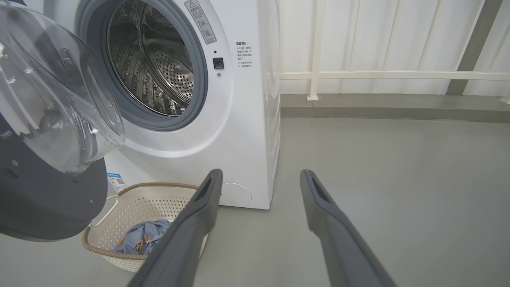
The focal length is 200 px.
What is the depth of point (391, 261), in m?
0.47
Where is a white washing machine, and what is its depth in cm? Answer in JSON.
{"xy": [195, 114], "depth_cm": 49.0}
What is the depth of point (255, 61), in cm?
37.9
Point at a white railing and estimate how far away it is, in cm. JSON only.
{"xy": [314, 75], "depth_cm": 113.9}
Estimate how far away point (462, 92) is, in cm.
109.3
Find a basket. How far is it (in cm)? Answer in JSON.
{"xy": [149, 201], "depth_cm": 61.8}
